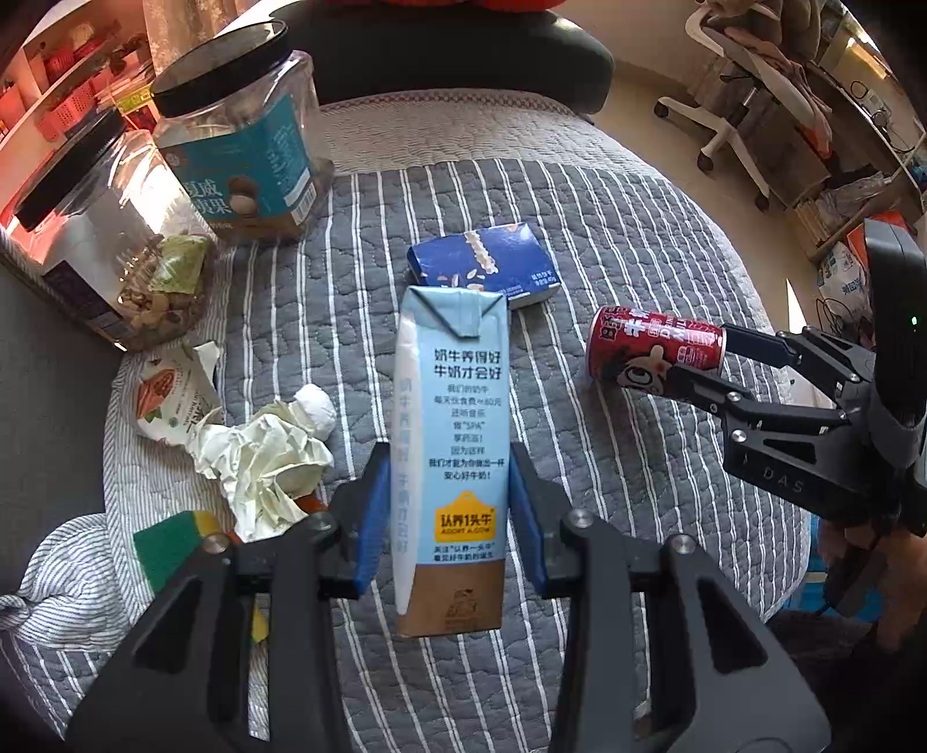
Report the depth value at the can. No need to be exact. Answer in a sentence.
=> Along the camera's viewing axis, the can is 0.19 m out.
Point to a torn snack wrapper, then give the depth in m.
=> 168,400, 0.18 m
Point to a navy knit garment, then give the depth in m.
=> I don't see any navy knit garment in this image.
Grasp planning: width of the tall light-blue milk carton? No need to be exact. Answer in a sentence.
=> In reality, the tall light-blue milk carton is 0.04 m wide.
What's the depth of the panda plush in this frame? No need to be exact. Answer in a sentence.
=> I can't spot any panda plush.
